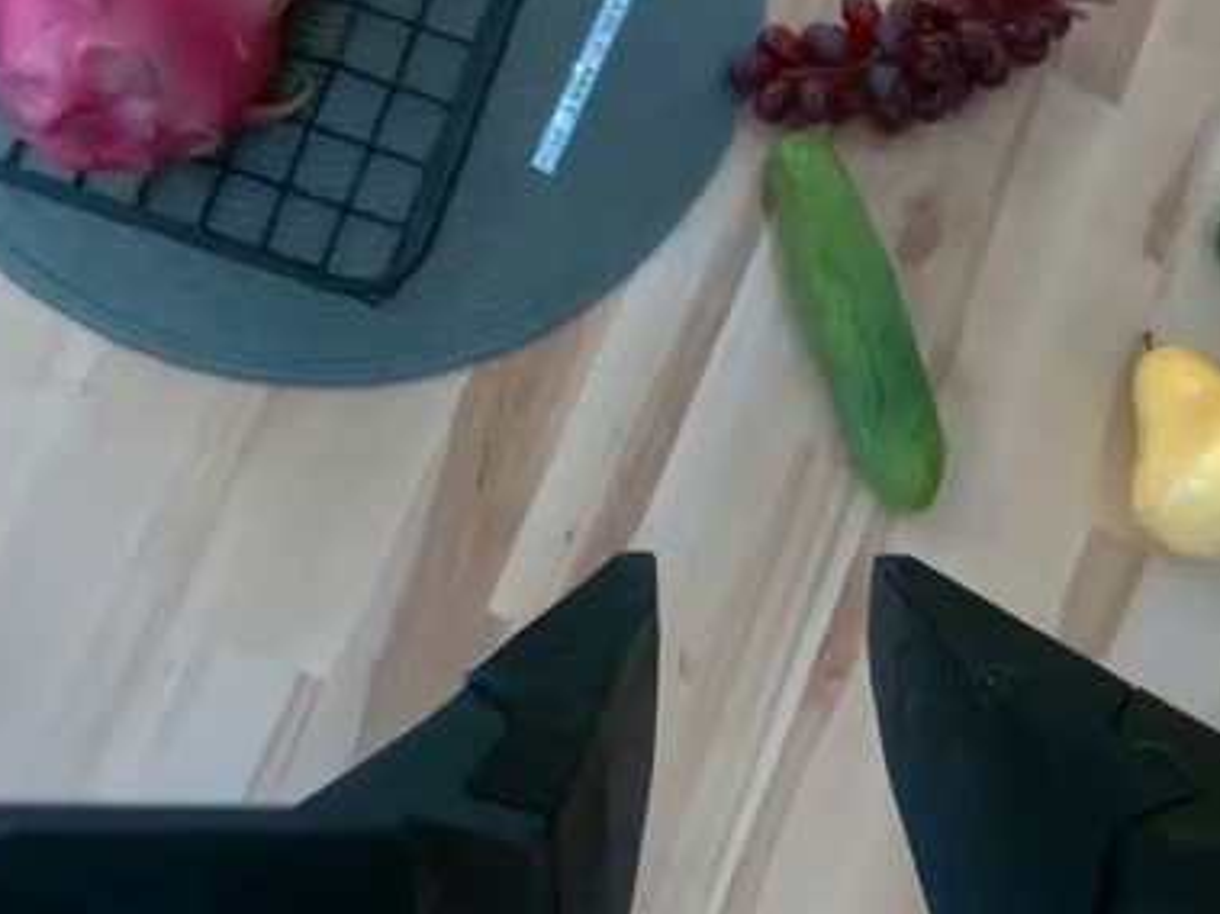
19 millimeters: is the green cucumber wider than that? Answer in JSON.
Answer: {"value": true}
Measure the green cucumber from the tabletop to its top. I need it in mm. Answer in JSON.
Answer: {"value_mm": 36}
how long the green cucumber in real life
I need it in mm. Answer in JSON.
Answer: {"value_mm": 160}
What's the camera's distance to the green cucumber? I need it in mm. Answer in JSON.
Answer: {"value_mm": 413}
